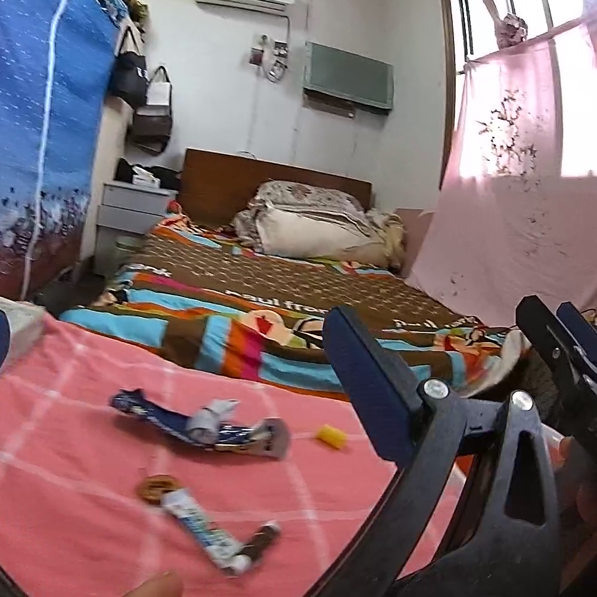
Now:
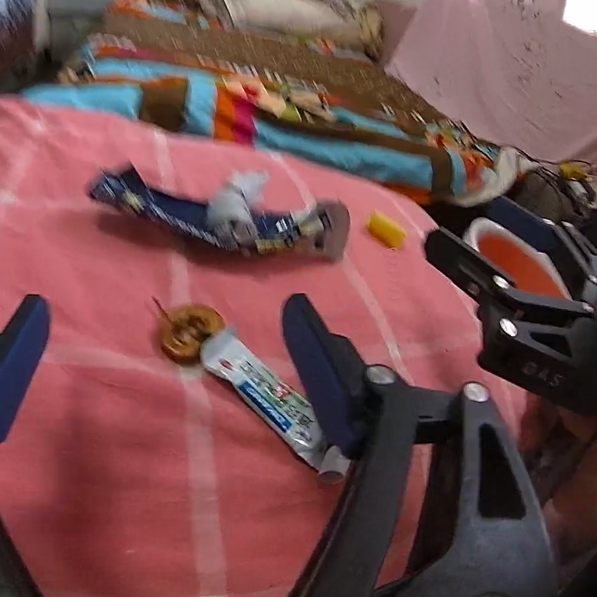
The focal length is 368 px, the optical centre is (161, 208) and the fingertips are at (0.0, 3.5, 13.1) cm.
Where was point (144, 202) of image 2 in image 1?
[145, 412]
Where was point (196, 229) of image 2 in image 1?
[176, 432]
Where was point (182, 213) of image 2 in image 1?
[169, 420]
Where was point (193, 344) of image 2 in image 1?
[160, 494]
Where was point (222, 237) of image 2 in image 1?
[193, 438]
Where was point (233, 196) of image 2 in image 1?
[207, 414]
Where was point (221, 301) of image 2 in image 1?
[185, 476]
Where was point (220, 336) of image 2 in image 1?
[178, 492]
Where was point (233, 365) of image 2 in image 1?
[183, 508]
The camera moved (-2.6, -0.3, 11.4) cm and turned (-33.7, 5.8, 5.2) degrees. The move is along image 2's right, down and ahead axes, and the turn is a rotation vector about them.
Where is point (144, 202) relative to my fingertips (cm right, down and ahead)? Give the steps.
Match in image 1: (145, 412)
Lens distortion: too large to triangulate
Estimated depth ≈ 18.9 cm
Right of the camera = (x − centre x) × depth / focal length = (144 − 161) × 18.9 / 368 = -0.9 cm
Down from the camera = (y − centre y) × depth / focal length = (202 − 208) × 18.9 / 368 = -0.3 cm
Offset = (right, down, depth) − fingertips = (-0.9, -0.3, 18.9) − (0.0, 3.5, 13.1) = (-0.9, -3.8, 5.8) cm
Is that point where the fingertips would close? no
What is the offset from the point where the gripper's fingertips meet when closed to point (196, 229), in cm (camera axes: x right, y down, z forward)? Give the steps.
Match in image 1: (176, 432)
Lens distortion: too large to triangulate
Estimated depth ≈ 18.5 cm
Right of the camera = (x − centre x) × depth / focal length = (196 − 161) × 18.5 / 368 = 1.8 cm
Down from the camera = (y − centre y) × depth / focal length = (229 − 208) × 18.5 / 368 = 1.1 cm
Offset = (right, down, depth) − fingertips = (1.8, 1.1, 18.5) − (0.0, 3.5, 13.1) = (1.8, -2.4, 5.4) cm
Is that point where the fingertips would close? no
